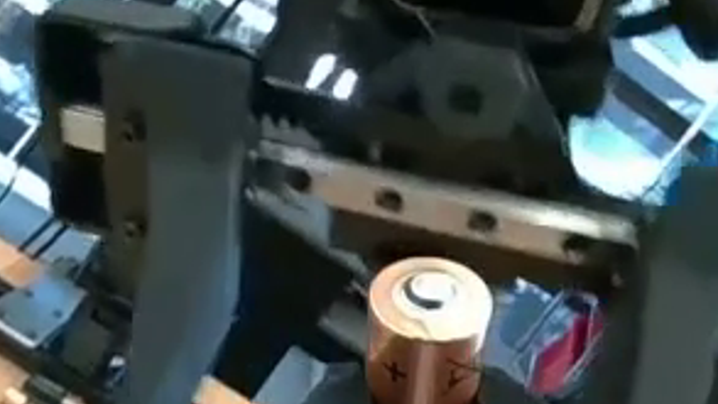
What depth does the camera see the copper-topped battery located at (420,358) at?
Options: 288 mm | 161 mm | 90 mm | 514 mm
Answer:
90 mm
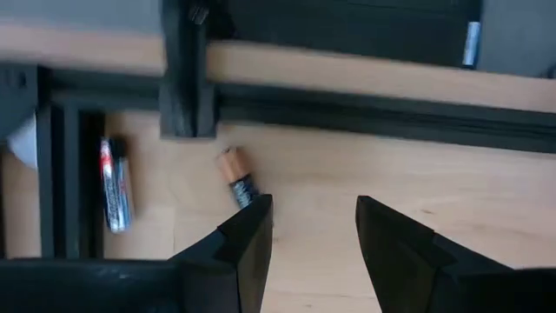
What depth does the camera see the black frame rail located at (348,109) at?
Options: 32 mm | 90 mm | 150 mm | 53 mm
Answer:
150 mm
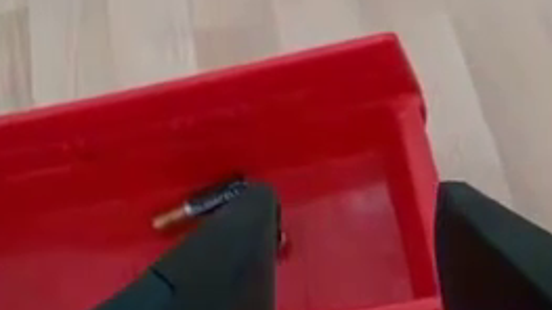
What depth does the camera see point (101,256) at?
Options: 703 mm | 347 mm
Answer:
347 mm
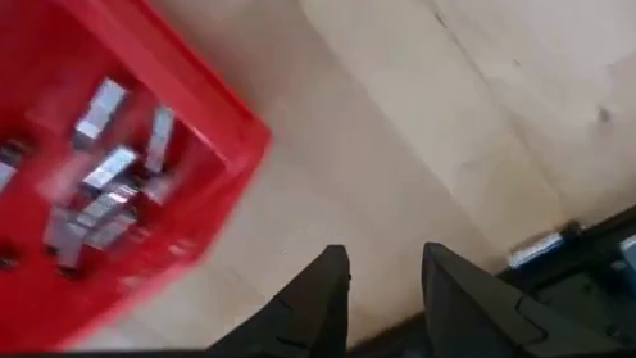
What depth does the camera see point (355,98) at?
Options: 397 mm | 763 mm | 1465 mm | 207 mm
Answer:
207 mm
